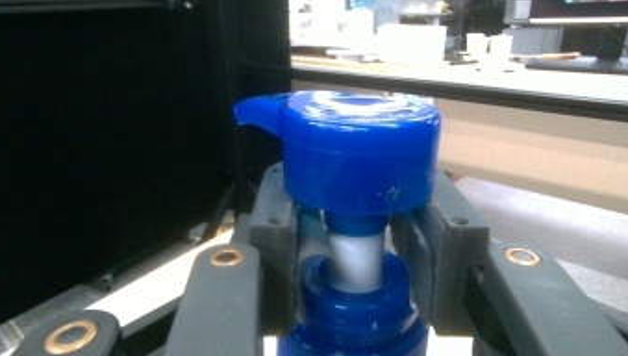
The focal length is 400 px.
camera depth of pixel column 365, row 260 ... 0.09 metres
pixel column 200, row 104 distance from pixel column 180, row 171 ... 0.26 metres
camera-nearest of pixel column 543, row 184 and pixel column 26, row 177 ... pixel column 26, row 177
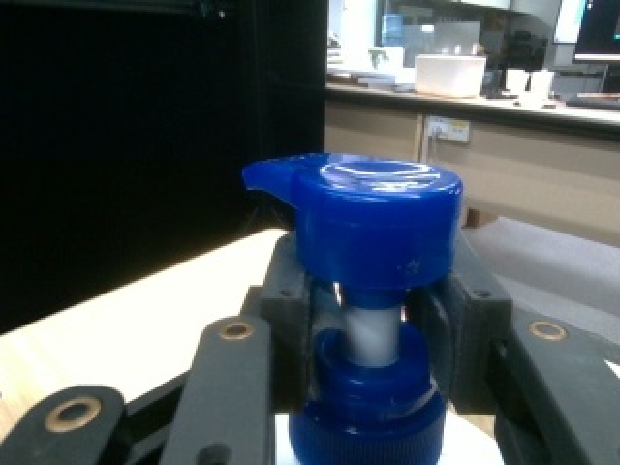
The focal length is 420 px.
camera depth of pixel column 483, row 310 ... 0.07 metres
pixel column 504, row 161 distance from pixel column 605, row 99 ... 0.46 metres
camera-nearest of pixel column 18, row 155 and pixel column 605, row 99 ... pixel column 18, row 155
